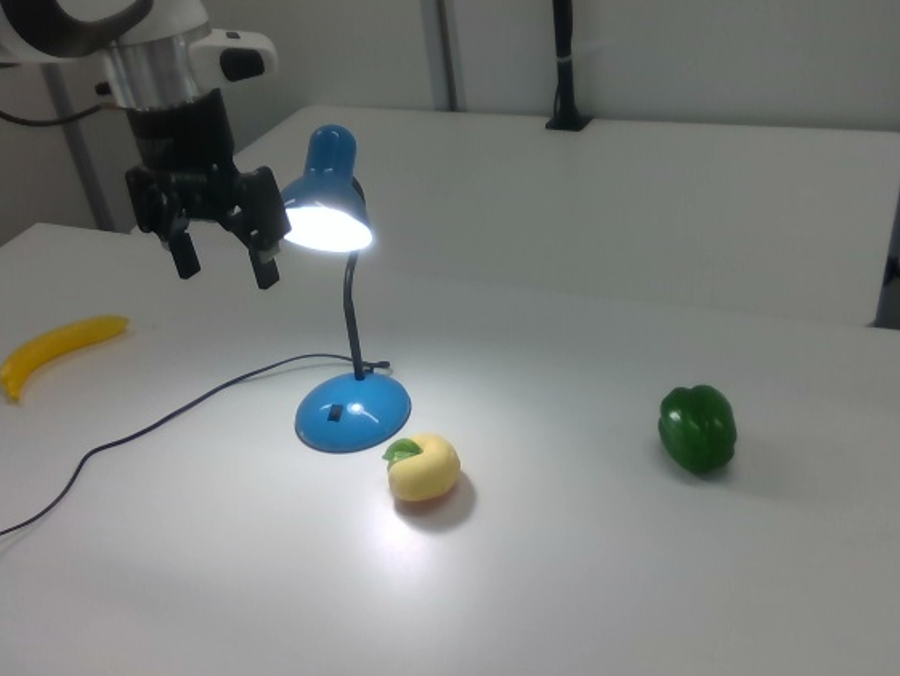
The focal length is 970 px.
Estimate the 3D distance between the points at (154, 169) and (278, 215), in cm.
10.3
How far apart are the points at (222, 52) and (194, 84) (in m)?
0.032
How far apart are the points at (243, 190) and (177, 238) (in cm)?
11.7
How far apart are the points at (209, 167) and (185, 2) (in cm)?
12.8
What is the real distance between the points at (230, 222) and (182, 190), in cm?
5.3
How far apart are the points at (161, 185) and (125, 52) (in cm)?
13.3
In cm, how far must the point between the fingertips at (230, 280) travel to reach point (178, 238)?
5.9
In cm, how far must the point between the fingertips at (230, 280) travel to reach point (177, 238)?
5.9
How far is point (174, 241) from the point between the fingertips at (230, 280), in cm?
6.0
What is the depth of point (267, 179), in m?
0.782
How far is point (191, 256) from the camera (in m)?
0.873
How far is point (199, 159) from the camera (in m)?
0.767
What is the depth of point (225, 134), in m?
0.782
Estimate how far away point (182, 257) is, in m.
0.863
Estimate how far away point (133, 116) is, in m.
0.770
